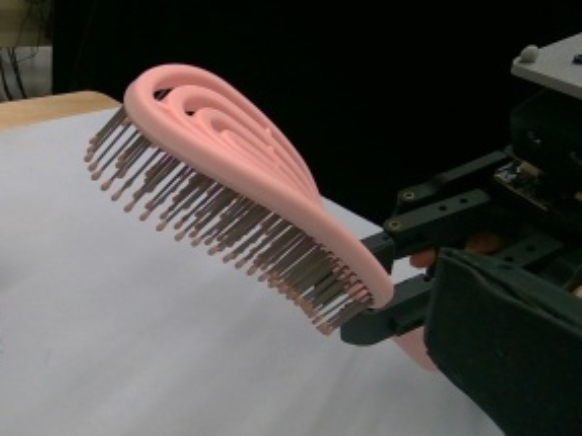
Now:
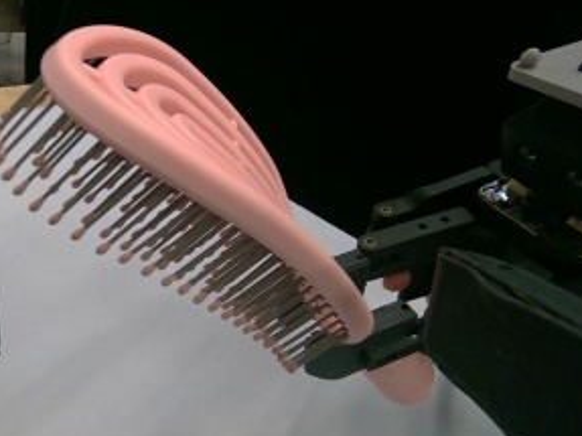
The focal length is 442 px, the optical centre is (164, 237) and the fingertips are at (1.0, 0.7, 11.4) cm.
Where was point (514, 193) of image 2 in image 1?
[526, 174]
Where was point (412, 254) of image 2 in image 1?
[435, 233]
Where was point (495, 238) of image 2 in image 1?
[510, 214]
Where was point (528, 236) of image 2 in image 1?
[539, 211]
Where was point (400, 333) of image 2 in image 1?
[420, 303]
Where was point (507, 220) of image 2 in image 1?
[521, 198]
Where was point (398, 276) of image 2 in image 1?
[423, 254]
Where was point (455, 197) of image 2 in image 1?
[473, 180]
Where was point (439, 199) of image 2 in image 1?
[458, 183]
